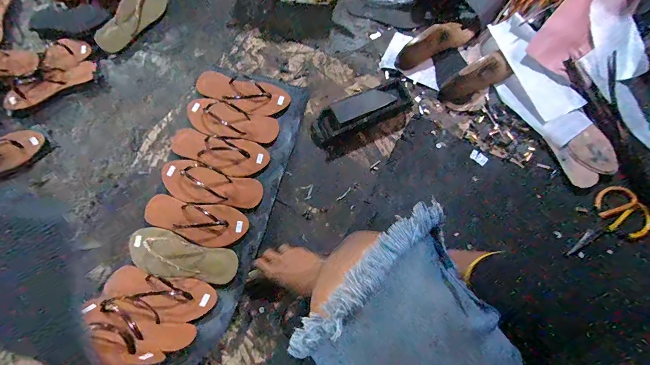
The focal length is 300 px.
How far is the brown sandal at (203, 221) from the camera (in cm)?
66.6
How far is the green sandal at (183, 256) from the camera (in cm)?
64.6
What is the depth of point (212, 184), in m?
0.677
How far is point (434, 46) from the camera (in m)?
0.764
